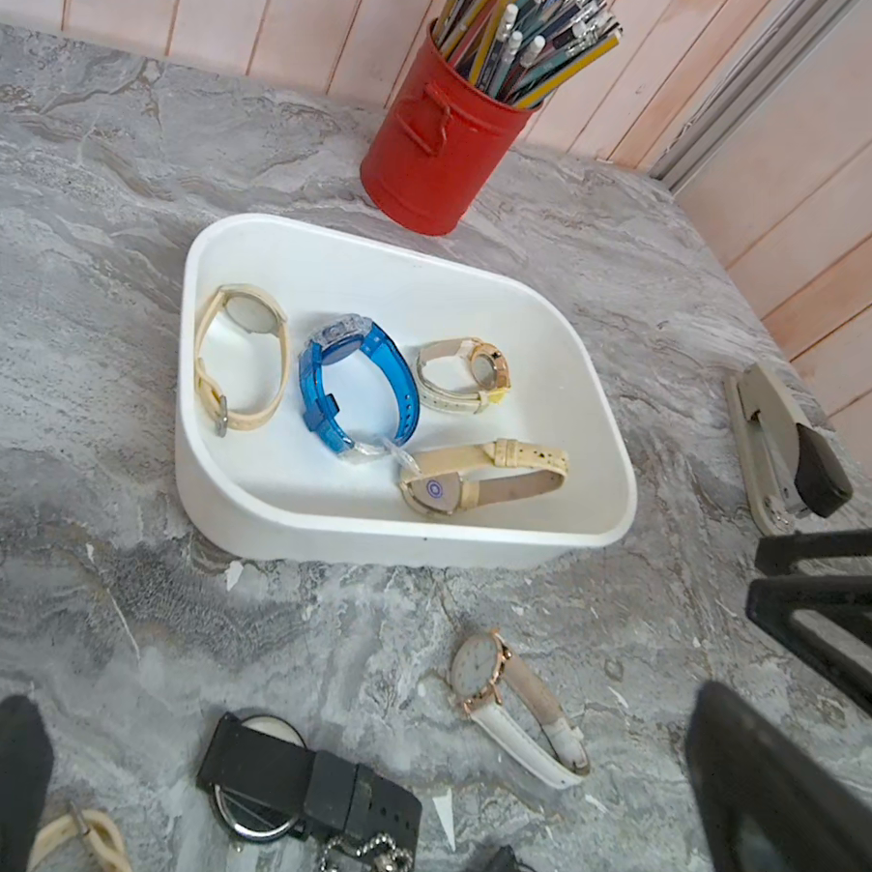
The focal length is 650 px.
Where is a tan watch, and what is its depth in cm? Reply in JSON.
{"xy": [437, 490], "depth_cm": 34.7}
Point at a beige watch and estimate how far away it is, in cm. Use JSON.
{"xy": [476, 353], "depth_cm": 41.1}
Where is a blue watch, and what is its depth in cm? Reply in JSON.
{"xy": [354, 333], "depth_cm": 35.7}
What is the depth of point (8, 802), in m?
0.083
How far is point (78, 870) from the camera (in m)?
0.216
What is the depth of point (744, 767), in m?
0.081
